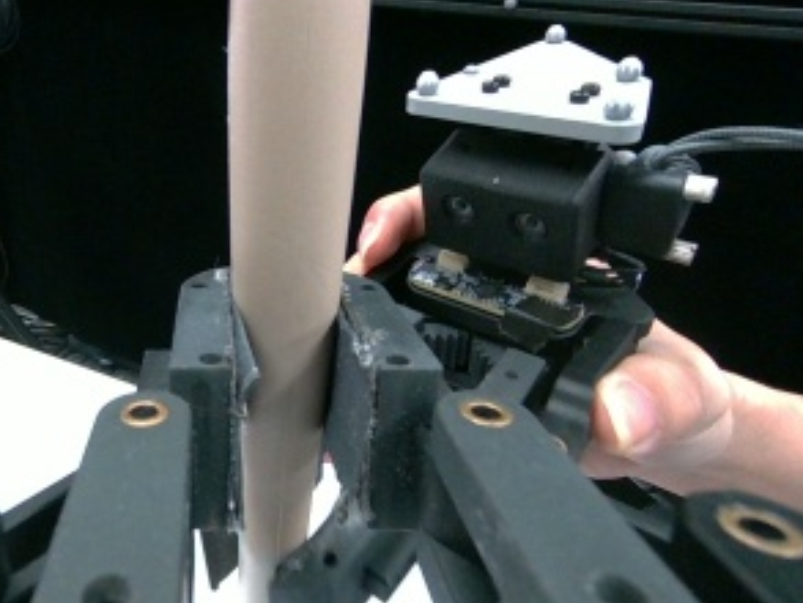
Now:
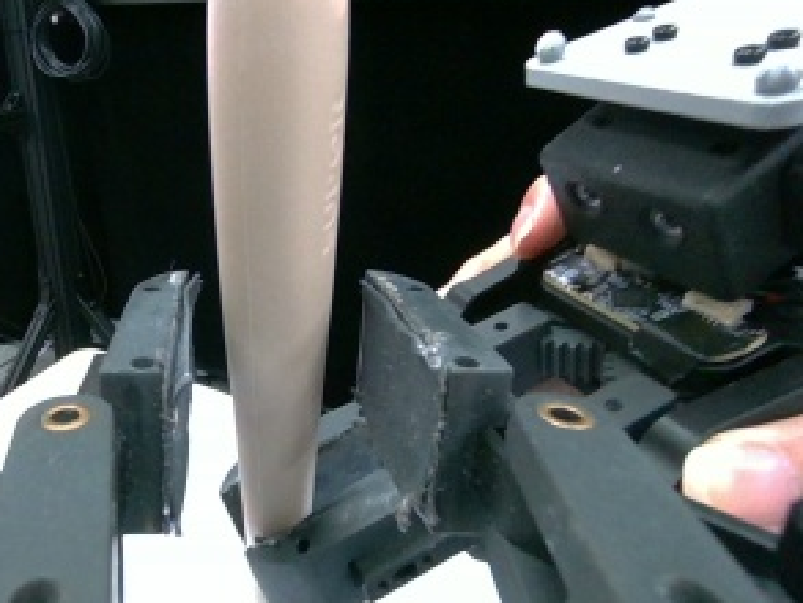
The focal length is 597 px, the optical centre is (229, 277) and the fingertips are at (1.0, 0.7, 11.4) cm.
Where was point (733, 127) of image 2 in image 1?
[593, 143]
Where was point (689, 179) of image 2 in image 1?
[552, 187]
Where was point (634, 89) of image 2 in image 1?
[511, 115]
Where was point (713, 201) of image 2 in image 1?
[577, 203]
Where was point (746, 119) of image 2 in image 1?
[603, 137]
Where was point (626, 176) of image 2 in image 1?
[504, 186]
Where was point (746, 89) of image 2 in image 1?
[598, 115]
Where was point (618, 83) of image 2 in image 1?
[496, 110]
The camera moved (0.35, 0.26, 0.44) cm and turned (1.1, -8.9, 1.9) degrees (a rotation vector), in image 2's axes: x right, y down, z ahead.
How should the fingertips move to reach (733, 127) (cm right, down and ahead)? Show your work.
Same point in image 1: (593, 143)
Lens distortion: small
Without the rotation = (593, 143) rotated by (-1.1, 8.9, -1.9) degrees = (727, 125)
Parallax in x = 727 - 733 = -6 px, too small to triangulate
Estimated depth ≈ 11.6 cm
Right of the camera = (x - centre x) * depth / focal length = (733 - 229) * 11.6 / 597 = 9.8 cm
Down from the camera = (y - centre y) * depth / focal length = (127 - 277) * 11.6 / 597 = -2.9 cm
Offset = (right, down, depth) - fingertips = (9.8, -2.9, 11.6) - (1.0, 0.7, 11.4) = (8.8, -3.6, 0.2) cm
Between the fingers? no
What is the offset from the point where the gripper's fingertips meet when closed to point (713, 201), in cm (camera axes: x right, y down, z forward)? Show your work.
Same point in image 1: (577, 203)
Lens distortion: small
Without the rotation = (577, 203) rotated by (-1.1, 8.9, -1.9) degrees = (711, 193)
Parallax in y = 193 - 201 = -8 px, too small to triangulate
Estimated depth ≈ 11.3 cm
Right of the camera ≈ 9.3 cm
Down from the camera ≈ -1.5 cm
Offset = (right, down, depth) - fingertips = (9.3, -1.5, 11.3) - (1.0, 0.7, 11.4) = (8.3, -2.2, -0.1) cm
Between the fingers? no
